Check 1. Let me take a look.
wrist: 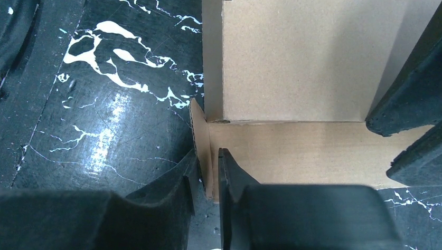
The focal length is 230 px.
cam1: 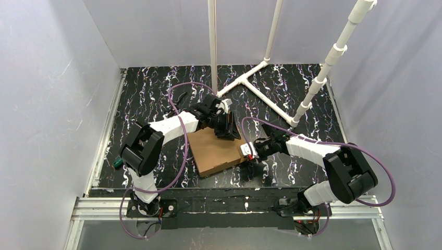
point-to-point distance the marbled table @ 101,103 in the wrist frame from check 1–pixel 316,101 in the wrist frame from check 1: 13.9 cm.
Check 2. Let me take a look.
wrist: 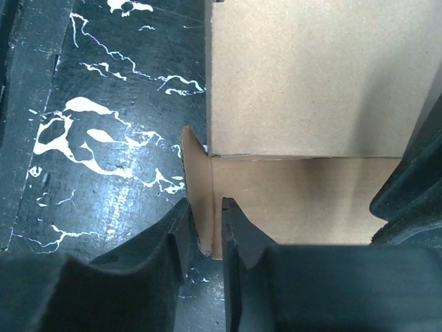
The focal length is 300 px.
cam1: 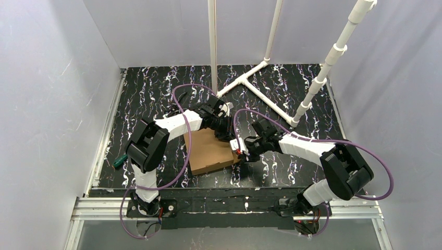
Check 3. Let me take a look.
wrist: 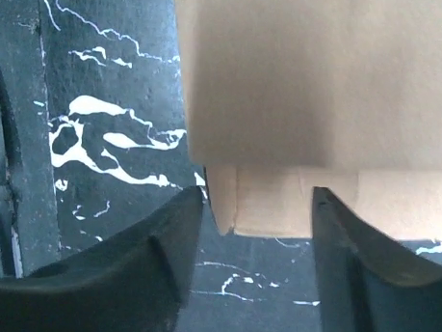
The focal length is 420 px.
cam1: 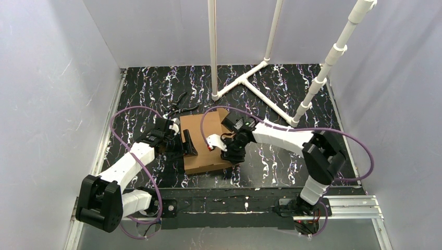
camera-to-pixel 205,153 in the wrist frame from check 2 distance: 17.3 cm.
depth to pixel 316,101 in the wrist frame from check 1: 12.3 cm.
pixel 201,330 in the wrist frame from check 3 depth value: 24.7 cm.
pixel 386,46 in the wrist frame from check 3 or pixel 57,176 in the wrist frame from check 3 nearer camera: Pixel 386,46 in the wrist frame from check 3.
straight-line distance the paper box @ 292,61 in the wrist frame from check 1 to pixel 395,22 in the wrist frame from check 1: 6.9 cm.
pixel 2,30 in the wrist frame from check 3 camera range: 19.5 cm.
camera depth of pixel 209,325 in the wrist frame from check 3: 24.3 cm.
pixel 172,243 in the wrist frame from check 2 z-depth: 9.1 cm.
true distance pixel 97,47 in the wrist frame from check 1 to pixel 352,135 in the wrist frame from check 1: 20.5 cm.
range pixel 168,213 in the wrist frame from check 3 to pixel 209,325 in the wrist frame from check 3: 15.0 cm.
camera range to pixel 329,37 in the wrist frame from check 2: 17.7 cm.
